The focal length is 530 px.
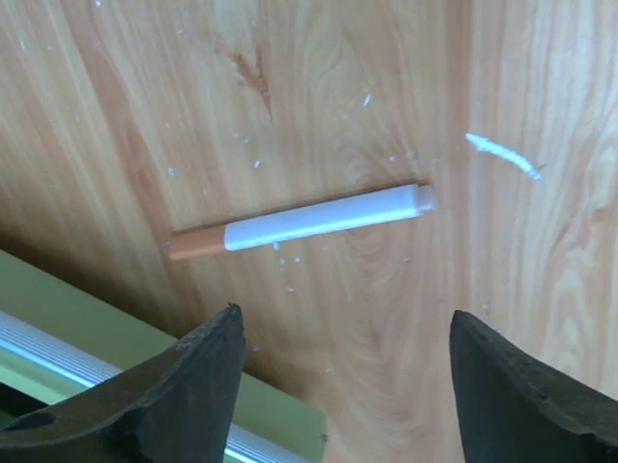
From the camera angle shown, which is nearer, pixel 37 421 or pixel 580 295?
pixel 37 421

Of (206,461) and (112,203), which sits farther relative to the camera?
(112,203)

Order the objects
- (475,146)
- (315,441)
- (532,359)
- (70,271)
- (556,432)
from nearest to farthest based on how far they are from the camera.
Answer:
(556,432) → (532,359) → (475,146) → (315,441) → (70,271)

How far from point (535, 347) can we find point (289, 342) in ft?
0.399

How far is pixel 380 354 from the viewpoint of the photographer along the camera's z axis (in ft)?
0.868

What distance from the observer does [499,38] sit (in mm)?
178

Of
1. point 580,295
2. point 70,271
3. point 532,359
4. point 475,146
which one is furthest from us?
point 70,271

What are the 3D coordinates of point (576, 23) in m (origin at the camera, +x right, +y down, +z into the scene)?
(0.088, -0.068, 0.170)

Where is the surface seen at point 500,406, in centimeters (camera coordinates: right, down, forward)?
(3.6, 3.3, 9.6)

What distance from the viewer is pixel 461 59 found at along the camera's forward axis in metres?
0.185

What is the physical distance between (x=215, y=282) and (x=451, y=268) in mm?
115

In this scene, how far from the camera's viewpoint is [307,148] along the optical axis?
21.7 cm

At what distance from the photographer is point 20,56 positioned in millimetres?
227

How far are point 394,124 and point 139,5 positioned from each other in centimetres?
10.4

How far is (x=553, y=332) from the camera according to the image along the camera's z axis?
0.233 metres

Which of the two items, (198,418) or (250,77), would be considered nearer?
(198,418)

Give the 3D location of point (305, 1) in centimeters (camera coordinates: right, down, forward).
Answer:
(-0.1, -8.0, 18.9)

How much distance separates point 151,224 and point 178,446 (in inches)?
7.00

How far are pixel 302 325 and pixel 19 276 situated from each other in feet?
0.428

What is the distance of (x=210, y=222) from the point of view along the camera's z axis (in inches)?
9.75

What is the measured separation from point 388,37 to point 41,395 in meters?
0.189

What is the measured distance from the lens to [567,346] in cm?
23.5

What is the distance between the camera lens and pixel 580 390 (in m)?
0.086
